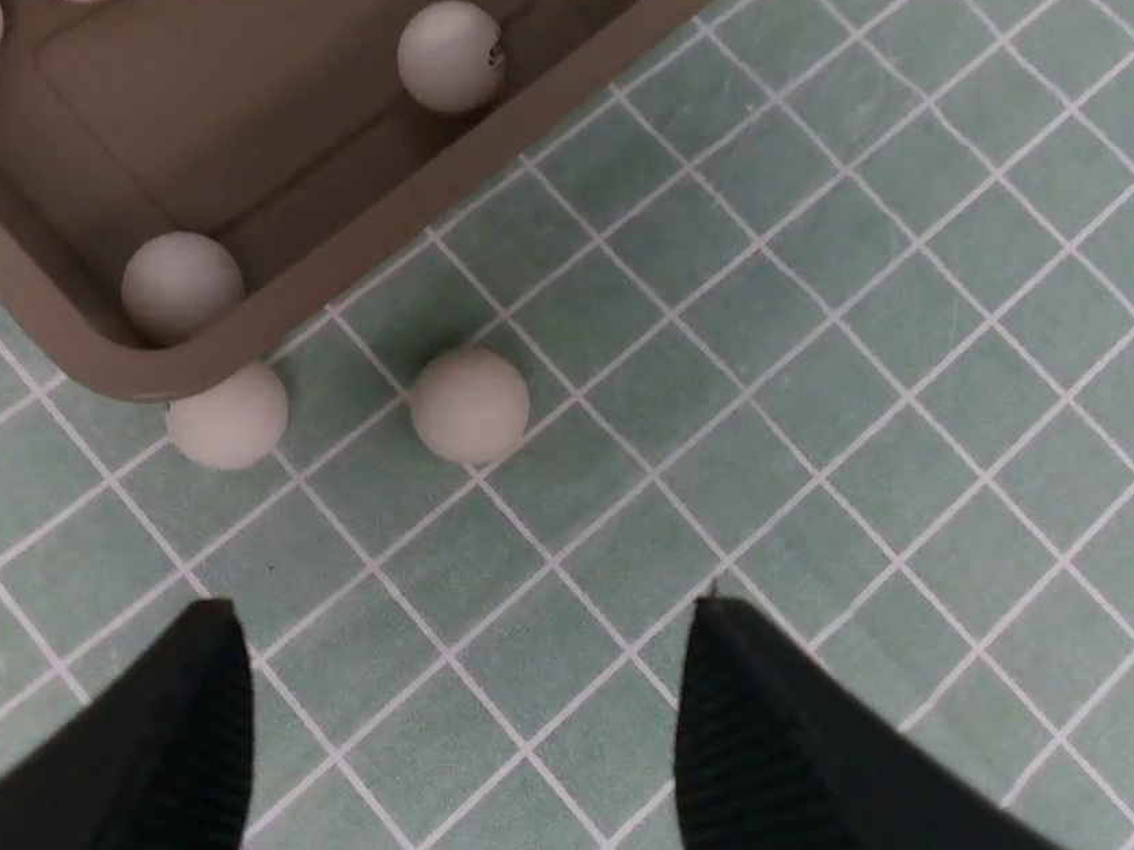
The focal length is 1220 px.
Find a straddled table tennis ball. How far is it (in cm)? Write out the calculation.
Pixel: (223, 422)
Endpoints: (179, 451), (287, 395)
Span in pixels = √((287 − 179)² + (451 − 395)²) = 122 px
Actual span ≈ 3.8 cm
Depth = focal length × actual span ÷ span in pixels = 1220 × 3.8 ÷ 122 = 38.0 cm
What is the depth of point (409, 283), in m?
0.443
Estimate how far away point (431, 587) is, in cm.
41.1
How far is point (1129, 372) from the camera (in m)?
0.464
